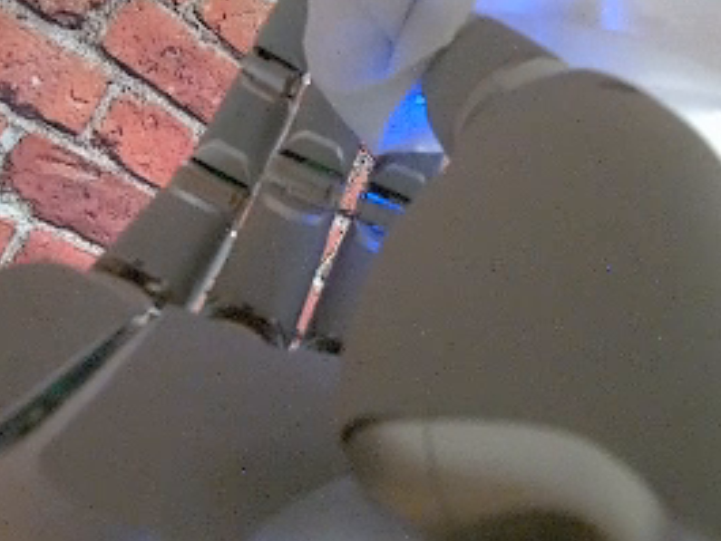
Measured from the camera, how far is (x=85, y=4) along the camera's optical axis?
48.9cm

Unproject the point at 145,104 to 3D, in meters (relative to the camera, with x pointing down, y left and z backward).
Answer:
(-0.139, 0.192, -0.542)

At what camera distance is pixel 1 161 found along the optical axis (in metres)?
0.507

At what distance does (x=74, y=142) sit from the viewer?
52.8 centimetres

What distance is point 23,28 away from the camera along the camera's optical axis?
477 mm

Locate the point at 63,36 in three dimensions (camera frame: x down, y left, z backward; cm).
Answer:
(-17.8, 24.2, -49.2)

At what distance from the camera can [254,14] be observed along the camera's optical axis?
557mm

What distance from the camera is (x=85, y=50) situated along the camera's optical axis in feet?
1.652

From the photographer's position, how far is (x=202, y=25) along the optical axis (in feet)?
1.768

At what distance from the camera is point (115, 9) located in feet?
1.646

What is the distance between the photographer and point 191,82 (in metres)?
0.554
